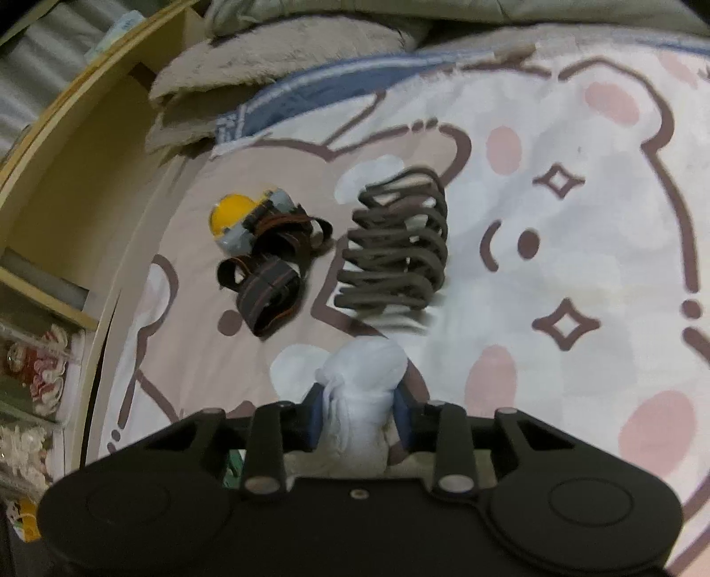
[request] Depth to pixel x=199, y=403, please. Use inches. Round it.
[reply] 9 inches
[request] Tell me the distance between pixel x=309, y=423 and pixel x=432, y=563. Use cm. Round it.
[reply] 7 centimetres
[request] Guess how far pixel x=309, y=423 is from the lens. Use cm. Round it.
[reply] 10 centimetres
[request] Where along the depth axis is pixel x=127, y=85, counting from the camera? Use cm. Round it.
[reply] 56 centimetres
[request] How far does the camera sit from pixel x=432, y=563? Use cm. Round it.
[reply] 4 centimetres
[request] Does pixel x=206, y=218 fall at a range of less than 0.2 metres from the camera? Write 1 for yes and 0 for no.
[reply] 0
